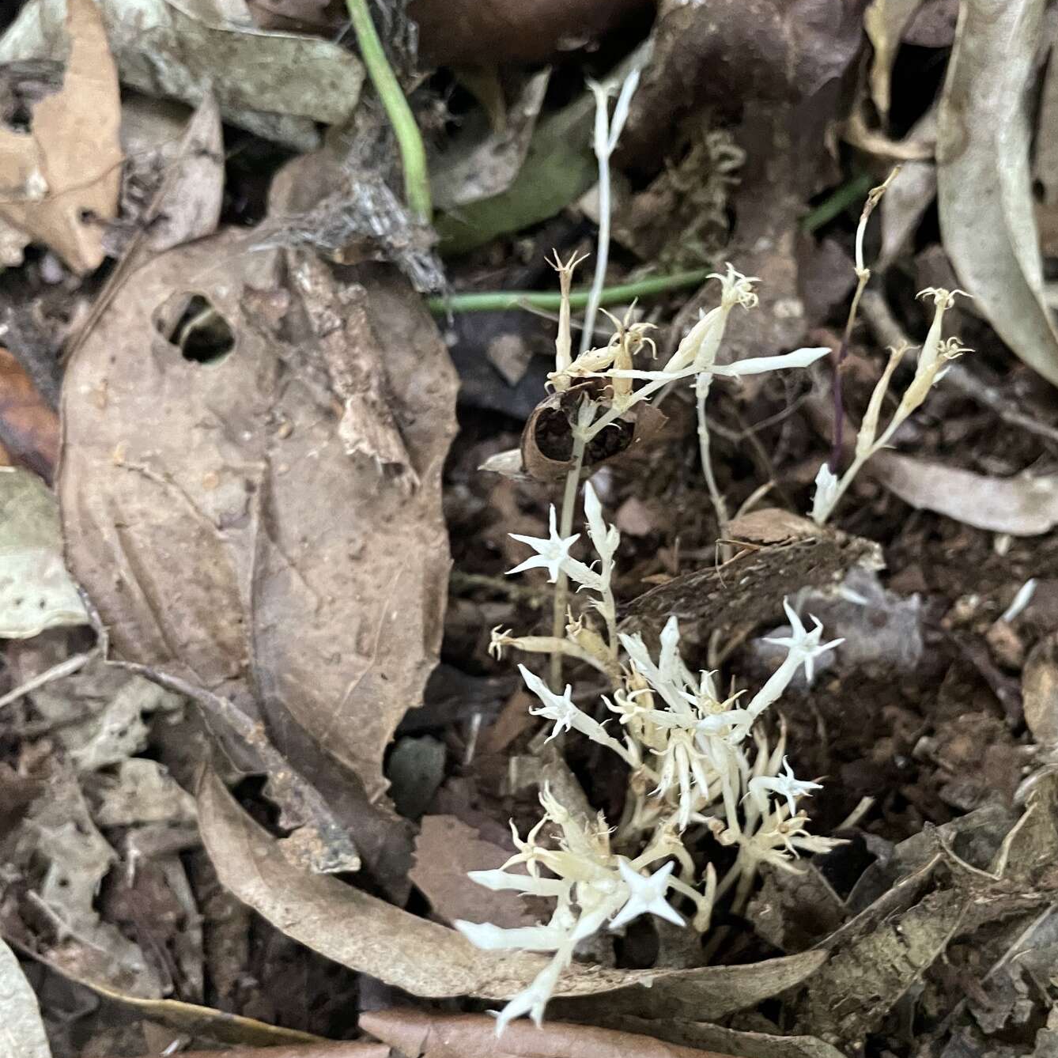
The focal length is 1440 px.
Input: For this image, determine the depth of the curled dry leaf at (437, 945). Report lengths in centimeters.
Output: 18.2 centimeters
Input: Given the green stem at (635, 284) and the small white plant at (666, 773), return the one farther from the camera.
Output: the green stem
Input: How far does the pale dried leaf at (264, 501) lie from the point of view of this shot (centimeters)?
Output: 20.1 centimeters
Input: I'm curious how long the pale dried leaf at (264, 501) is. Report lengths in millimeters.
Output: 84 millimeters
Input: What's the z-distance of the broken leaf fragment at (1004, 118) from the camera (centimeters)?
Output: 20.9 centimeters
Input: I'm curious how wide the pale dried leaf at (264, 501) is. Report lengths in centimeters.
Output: 5.5 centimeters
